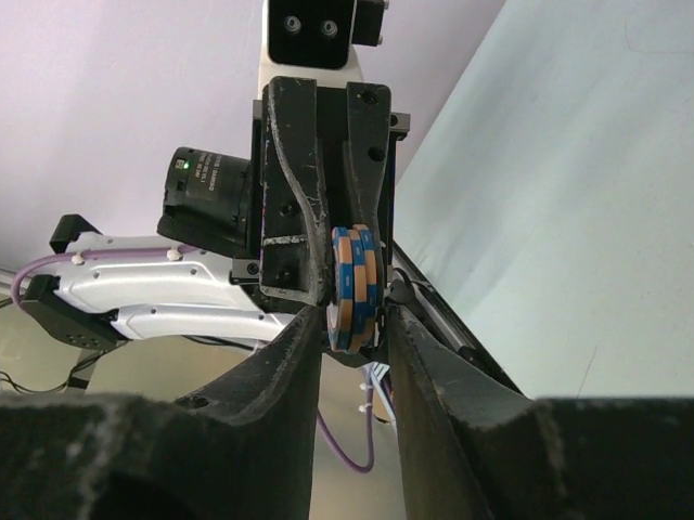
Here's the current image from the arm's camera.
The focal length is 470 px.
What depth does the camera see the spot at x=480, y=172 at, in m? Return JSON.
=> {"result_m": 0.550}
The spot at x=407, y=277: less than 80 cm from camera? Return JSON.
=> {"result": true}
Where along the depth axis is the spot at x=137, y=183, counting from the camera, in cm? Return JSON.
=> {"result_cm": 67.0}
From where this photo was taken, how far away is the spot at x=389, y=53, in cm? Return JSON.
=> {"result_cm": 67.9}
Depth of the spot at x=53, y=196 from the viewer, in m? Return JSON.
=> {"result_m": 0.651}
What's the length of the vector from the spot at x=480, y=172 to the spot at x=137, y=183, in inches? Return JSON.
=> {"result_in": 18.7}
